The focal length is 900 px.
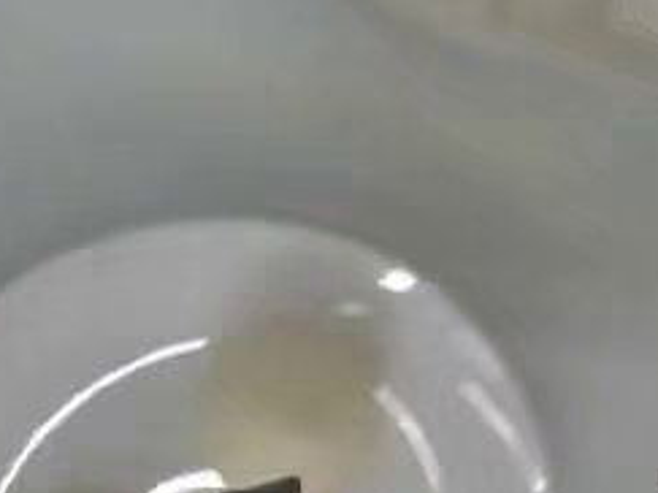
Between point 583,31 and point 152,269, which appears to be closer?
point 583,31

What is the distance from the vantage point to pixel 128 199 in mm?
395

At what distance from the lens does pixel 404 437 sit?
0.419 meters

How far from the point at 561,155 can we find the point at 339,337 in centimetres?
15.1

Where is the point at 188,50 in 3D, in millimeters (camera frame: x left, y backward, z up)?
(59, -403, 85)

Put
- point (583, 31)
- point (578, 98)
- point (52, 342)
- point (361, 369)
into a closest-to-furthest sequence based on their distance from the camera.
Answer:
point (583, 31), point (52, 342), point (361, 369), point (578, 98)

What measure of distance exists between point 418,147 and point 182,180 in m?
0.112

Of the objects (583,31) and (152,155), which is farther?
(152,155)

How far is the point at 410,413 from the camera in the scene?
0.418 m

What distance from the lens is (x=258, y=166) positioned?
1.343 ft

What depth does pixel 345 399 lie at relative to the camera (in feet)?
1.350

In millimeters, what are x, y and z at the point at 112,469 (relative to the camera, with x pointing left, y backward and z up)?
(90, -386, -94)

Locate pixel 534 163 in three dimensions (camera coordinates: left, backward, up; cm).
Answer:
(-10.5, -44.7, 4.2)

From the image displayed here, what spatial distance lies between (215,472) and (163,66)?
178 mm

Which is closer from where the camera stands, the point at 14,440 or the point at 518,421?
the point at 14,440

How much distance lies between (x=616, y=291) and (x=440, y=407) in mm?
120

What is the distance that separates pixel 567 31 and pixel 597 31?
0.034 feet

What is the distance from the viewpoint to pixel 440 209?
43.3cm

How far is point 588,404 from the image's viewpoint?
0.453m

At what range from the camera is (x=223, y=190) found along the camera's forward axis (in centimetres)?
40.5

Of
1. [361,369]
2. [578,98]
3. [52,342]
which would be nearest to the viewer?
[52,342]

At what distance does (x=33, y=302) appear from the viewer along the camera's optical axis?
367 millimetres

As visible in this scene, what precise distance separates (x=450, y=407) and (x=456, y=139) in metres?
0.130
